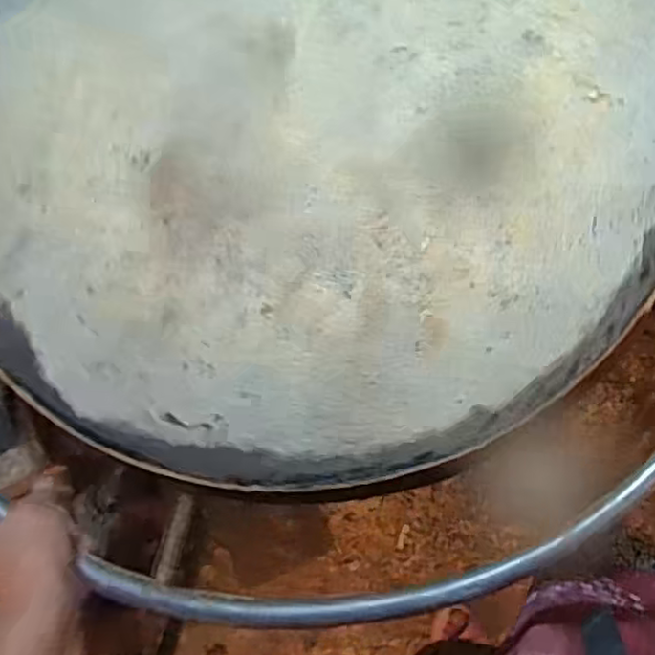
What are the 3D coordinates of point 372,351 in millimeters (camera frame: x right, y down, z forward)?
(37, 16, 476)

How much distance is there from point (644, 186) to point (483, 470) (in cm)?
89.7

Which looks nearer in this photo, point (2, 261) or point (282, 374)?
point (282, 374)

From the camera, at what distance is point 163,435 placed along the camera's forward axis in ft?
1.627

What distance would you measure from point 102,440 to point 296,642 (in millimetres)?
961

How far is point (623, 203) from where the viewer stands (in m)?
0.453

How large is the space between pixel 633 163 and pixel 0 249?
499 mm

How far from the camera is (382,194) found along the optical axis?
1.621 feet

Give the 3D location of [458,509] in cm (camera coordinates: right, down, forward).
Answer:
(26.7, 35.4, 125.8)

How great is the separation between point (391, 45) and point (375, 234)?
0.170 m

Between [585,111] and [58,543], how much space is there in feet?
1.645

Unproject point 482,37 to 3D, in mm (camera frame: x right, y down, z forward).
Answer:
(131, -245, 505)

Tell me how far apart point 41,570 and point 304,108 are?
0.376m

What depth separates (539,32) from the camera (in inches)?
19.51

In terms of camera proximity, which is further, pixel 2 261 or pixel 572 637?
pixel 2 261

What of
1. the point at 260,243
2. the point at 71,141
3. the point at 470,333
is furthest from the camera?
the point at 71,141

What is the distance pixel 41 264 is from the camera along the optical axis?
1.795ft

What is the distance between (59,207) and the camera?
0.553 m

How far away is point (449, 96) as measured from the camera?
0.499 metres

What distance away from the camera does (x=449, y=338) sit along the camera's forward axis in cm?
46.5

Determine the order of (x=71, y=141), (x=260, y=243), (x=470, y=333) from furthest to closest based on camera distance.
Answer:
(x=71, y=141), (x=260, y=243), (x=470, y=333)

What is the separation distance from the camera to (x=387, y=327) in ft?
1.557
